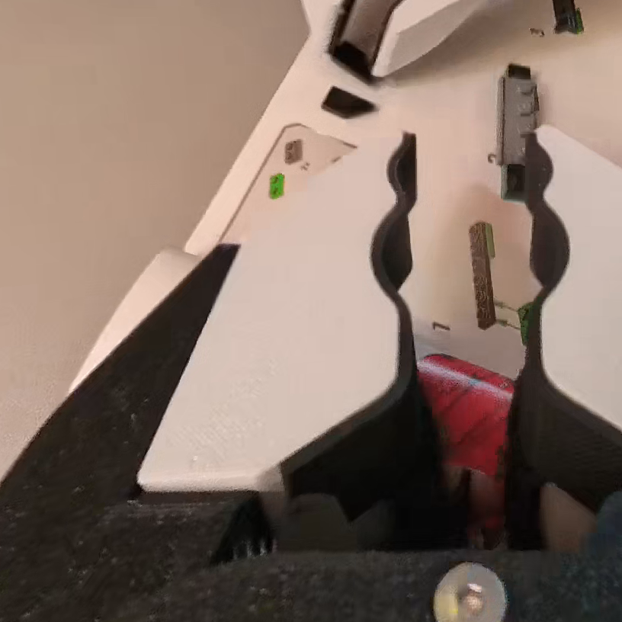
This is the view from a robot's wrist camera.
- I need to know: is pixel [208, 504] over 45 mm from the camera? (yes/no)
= yes
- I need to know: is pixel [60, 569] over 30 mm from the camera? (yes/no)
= yes
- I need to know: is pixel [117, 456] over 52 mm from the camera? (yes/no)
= yes
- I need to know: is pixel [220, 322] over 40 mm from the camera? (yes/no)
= yes
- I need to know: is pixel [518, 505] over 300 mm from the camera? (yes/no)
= no
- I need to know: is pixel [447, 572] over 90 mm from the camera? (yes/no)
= no
